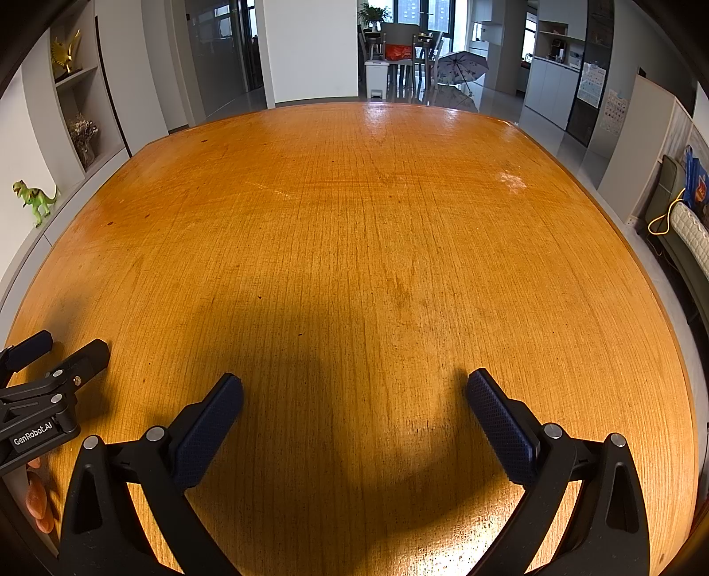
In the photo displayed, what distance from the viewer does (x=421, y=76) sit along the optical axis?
247.9 cm

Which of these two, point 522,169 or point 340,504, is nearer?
point 340,504

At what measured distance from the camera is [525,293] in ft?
0.489

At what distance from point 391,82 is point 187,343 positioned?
336.7 cm

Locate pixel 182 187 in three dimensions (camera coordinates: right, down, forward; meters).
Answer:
(-0.187, -0.123, 0.233)

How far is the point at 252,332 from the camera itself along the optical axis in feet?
0.439

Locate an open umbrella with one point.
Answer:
(461,66)

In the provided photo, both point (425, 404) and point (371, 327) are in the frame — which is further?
point (371, 327)

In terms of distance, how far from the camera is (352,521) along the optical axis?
83mm

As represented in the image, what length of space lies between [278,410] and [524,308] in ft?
0.481

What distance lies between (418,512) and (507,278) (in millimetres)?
143

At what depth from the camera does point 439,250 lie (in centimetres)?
16.9

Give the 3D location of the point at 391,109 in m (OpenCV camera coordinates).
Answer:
(0.061, -0.326, 0.378)

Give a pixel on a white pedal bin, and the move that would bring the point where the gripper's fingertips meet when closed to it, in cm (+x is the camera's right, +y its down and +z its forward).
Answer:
(375, 77), offset (18.2, -201.2, 167.5)

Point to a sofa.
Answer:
[684, 234]

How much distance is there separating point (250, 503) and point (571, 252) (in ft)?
0.901

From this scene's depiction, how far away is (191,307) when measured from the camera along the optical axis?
0.143 m

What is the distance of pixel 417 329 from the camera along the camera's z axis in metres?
0.135

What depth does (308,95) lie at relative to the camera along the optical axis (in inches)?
73.24

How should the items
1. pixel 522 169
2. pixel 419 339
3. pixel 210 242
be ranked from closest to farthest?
1. pixel 419 339
2. pixel 210 242
3. pixel 522 169
